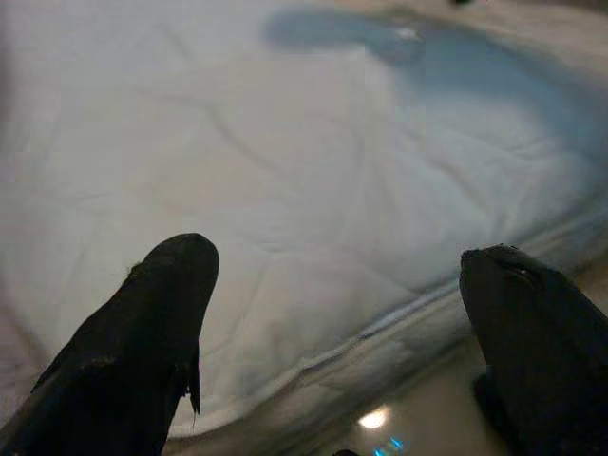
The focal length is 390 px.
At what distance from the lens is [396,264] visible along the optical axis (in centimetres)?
23.7

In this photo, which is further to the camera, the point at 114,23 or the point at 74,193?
the point at 114,23

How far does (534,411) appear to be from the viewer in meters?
0.070

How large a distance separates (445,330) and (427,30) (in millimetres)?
226

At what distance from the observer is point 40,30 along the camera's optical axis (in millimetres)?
329

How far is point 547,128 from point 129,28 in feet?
1.076

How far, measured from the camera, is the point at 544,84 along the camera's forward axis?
10.49 inches

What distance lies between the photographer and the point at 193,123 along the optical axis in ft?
0.876

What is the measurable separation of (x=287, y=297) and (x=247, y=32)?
210 millimetres

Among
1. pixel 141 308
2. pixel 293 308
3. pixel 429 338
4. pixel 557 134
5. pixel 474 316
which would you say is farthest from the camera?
pixel 429 338

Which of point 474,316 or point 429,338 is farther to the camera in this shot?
point 429,338

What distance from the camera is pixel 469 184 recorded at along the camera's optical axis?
0.247m

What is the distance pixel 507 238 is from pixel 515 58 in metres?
0.130

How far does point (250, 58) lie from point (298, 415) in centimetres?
26.4

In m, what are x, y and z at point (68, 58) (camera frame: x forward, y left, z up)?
(0.310, 0.190, 0.138)

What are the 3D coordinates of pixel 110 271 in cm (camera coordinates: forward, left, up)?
(22.8, 11.5, -2.4)

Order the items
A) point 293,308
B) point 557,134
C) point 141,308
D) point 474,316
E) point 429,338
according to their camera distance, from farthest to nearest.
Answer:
1. point 429,338
2. point 557,134
3. point 293,308
4. point 474,316
5. point 141,308

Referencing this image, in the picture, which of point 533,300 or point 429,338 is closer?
point 533,300

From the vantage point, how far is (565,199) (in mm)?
263

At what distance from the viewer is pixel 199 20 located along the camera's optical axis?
12.39 inches

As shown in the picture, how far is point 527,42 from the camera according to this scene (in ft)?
0.915

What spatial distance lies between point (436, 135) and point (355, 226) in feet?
0.272

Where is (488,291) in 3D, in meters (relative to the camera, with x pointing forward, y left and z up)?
(0.089, -0.042, -0.014)
